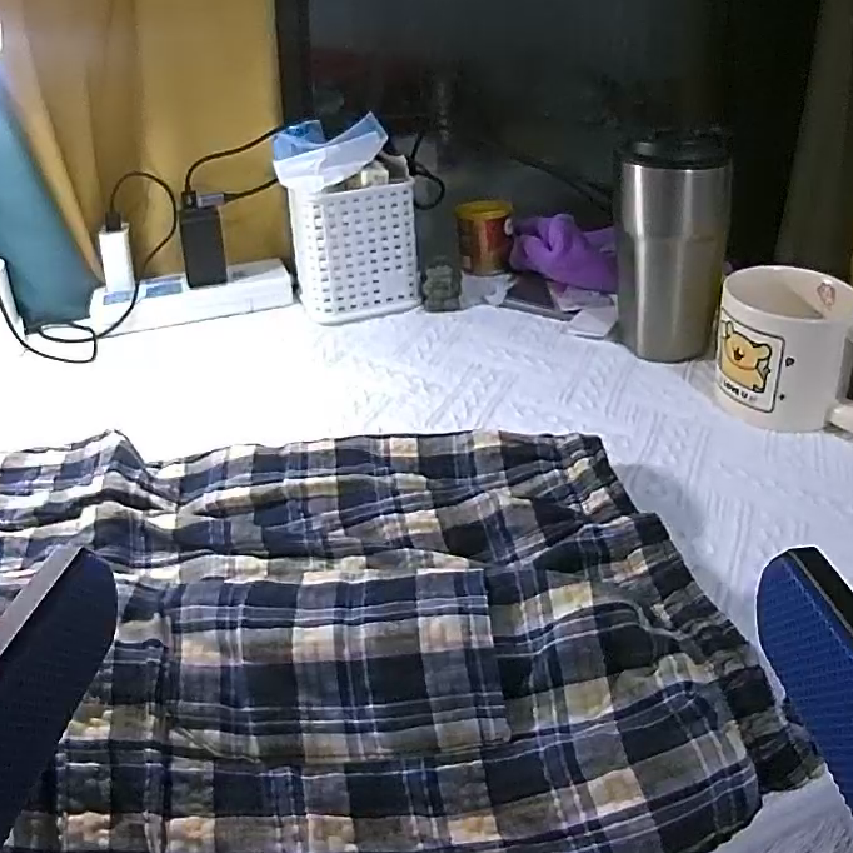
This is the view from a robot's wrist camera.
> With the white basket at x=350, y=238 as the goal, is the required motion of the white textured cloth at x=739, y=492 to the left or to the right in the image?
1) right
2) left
2
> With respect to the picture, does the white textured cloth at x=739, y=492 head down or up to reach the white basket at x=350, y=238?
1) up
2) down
1
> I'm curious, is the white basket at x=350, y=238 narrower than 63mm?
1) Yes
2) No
2
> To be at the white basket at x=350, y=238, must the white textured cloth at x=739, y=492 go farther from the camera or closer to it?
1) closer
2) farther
2
